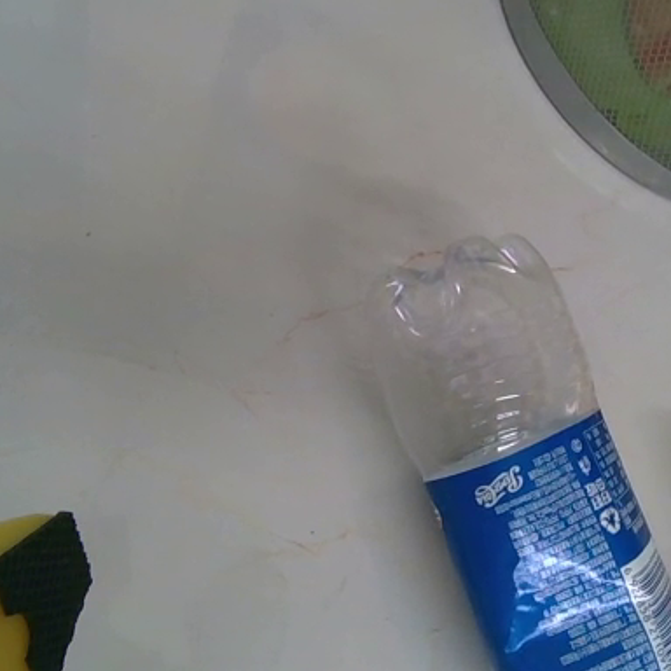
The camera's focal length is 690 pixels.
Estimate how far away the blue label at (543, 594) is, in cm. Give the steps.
Real size ≈ 5.4 cm
Edge pixels: (479, 621), (654, 550)
Apparent size = √((654 - 479)² + (621 - 550)²) = 189 px
Distance = focal length · real size / apparent size = 690 · 5.4 / 189 = 19.7 cm
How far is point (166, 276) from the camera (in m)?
0.217
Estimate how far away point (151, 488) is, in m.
0.195
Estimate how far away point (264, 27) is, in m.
0.265
